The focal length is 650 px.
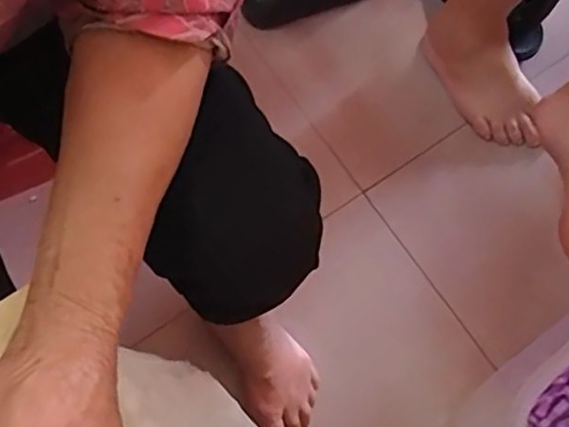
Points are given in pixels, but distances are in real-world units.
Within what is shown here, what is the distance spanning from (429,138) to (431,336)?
0.884ft

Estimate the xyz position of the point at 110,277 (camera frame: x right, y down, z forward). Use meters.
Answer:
(-0.082, 0.030, 0.306)

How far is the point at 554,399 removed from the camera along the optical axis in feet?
2.667

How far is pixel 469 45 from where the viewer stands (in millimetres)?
869

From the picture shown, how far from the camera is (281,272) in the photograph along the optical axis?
0.446 m

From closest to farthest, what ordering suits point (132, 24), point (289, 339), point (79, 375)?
1. point (79, 375)
2. point (132, 24)
3. point (289, 339)

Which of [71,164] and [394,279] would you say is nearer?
[71,164]

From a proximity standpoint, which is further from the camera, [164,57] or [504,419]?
[504,419]

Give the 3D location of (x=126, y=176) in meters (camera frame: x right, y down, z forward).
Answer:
(-0.082, -0.019, 0.332)

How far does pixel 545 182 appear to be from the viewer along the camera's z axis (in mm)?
842

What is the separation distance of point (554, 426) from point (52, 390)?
2.332 ft

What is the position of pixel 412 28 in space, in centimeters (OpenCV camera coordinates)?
(18.9, -27.5, 95.9)

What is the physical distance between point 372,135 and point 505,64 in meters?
0.198

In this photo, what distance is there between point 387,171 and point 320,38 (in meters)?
0.219

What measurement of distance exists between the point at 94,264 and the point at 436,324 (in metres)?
0.626

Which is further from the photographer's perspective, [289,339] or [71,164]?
[289,339]

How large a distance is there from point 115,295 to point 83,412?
2.25 inches

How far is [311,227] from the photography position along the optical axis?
422 mm

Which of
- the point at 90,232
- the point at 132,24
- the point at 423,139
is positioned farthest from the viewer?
the point at 423,139

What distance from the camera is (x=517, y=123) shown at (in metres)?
0.895

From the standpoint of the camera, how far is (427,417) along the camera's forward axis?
826 mm

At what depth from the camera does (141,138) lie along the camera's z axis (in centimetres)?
34.2

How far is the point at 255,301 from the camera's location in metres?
0.466
